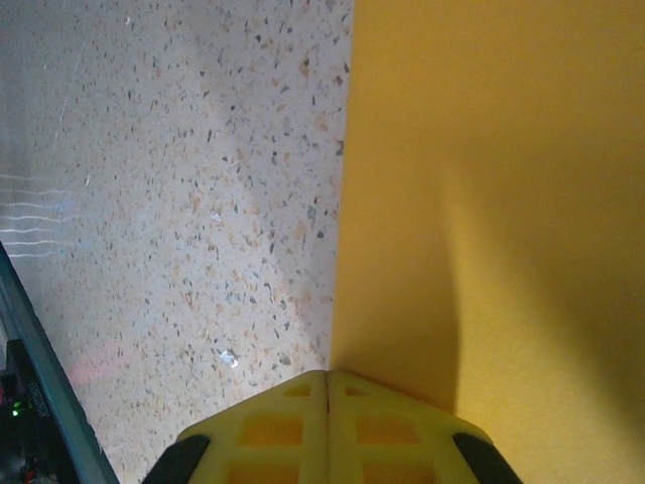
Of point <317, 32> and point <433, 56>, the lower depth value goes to point <433, 56>.
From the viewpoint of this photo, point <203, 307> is fourteen centimetres away.
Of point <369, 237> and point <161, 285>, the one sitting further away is point <161, 285>.
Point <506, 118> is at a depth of six centimetres.
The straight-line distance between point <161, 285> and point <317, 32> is twelve centimetres.
